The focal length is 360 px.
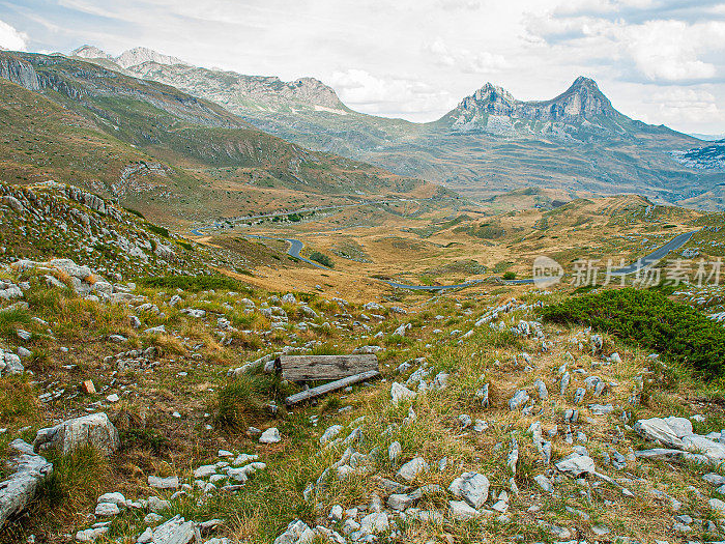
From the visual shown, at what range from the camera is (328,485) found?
5.25 m

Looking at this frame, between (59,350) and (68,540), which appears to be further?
(59,350)

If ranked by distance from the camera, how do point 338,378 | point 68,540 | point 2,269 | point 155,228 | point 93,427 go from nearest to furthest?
1. point 68,540
2. point 93,427
3. point 338,378
4. point 2,269
5. point 155,228

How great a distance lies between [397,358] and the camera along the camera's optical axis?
12.1m

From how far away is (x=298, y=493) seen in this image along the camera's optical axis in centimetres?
523

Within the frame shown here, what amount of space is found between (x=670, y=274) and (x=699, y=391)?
47.6 meters

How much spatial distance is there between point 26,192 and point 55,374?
2640cm

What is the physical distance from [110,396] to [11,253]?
2092cm

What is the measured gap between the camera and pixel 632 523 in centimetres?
473

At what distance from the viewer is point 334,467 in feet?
18.0

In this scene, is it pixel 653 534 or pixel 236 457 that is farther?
pixel 236 457

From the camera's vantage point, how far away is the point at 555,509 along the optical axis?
489cm

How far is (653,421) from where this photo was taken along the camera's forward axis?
6748 mm

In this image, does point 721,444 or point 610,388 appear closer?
point 721,444

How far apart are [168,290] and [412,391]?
526 inches

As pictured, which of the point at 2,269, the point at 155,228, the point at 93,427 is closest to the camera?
the point at 93,427

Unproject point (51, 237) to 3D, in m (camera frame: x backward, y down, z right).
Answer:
(-23.64, -2.32, -21.37)

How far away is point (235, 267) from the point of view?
40744 mm

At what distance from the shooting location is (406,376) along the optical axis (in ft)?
34.0

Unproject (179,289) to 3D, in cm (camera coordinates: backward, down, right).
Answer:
(-1752, 89, -918)

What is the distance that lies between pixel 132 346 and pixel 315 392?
523 cm

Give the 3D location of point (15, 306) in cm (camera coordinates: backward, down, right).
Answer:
(-947, 95, -960)

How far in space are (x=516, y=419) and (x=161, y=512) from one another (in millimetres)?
6140
